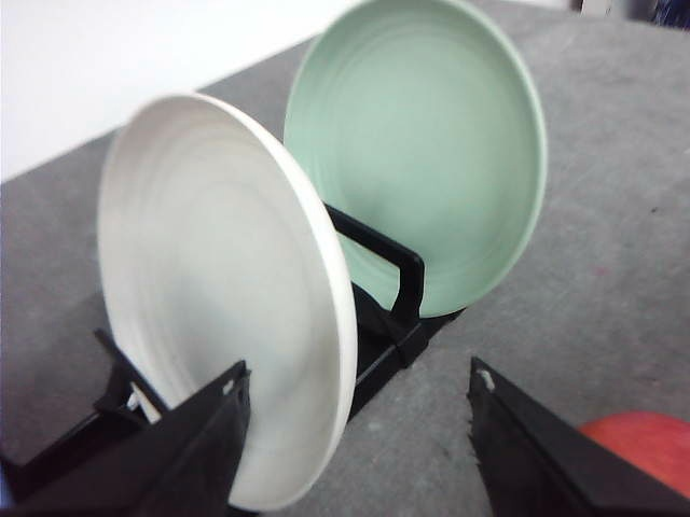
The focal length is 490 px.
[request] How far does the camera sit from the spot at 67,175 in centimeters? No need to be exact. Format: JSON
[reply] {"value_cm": 53}
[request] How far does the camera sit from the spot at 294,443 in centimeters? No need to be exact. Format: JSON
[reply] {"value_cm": 24}
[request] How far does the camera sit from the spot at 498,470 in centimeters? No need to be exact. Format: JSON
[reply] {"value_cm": 10}
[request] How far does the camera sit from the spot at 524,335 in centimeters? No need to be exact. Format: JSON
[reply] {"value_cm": 34}
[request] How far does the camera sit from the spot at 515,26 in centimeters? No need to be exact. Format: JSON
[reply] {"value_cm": 73}
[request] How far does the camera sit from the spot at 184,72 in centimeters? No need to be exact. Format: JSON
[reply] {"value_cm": 63}
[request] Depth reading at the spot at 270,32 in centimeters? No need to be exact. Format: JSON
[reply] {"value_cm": 70}
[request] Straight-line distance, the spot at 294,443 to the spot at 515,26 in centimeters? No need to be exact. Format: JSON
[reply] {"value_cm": 71}
